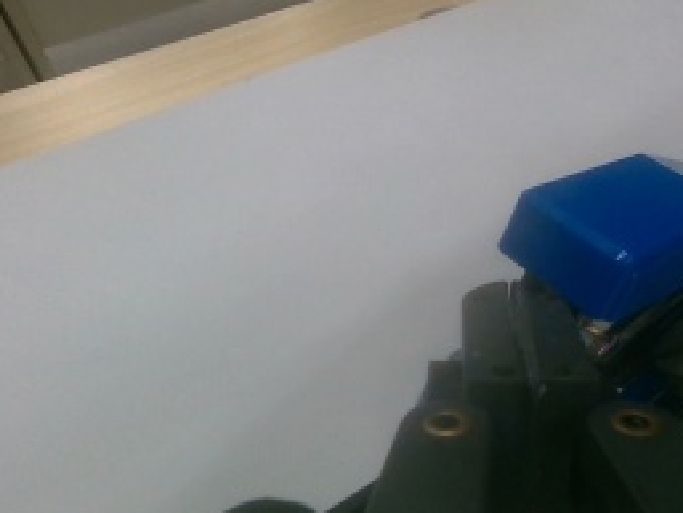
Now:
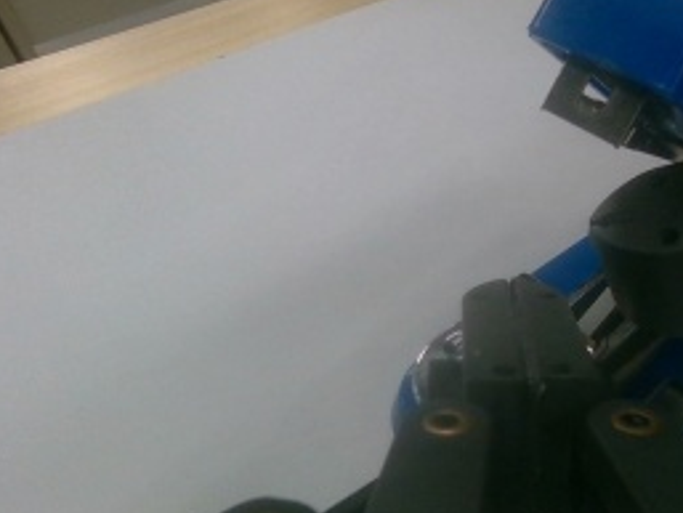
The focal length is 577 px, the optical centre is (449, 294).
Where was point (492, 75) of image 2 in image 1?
[502, 105]
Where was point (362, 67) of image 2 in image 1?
[379, 94]
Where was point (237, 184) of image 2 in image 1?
[262, 205]
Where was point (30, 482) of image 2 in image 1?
[77, 481]
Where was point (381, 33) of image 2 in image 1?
[396, 60]
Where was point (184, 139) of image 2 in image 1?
[211, 160]
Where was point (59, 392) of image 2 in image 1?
[101, 398]
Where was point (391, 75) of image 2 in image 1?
[406, 103]
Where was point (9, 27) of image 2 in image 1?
[21, 32]
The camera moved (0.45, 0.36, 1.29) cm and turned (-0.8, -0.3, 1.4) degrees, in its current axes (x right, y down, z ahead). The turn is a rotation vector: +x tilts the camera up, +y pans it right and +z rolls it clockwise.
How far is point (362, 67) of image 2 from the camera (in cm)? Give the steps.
Match in image 1: (379, 94)
Lens distortion: small
Without the rotation = (379, 94) rotated by (0.8, 0.3, -1.4) degrees = (377, 87)
Disparity in y = 87 - 67 = 20 px
Pixels from centre = 87 - 294 = -207 px
Depth = (focal length · move down - pixels from centre · move ahead) / disparity = (577 · 0.36 - (-207) · 1.29) / 20 = (207.72 - (-267.03)) / 20 = 474.75 / 20 = 23.7 cm
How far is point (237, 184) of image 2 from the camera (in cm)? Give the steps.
Match in image 1: (262, 205)
Lens distortion: small
Without the rotation = (262, 205) rotated by (0.8, 0.3, -1.4) degrees = (263, 201)
Disparity in x = 263 - 237 = 26 px
Pixels from centre = 263 - 449 = -186 px
Depth = (focal length · move right - pixels from centre · move ahead) / disparity = (577 · 0.45 - (-186) · 1.29) / 26 = (259.65 - (-239.94)) / 26 = 499.59 / 26 = 19.2 cm
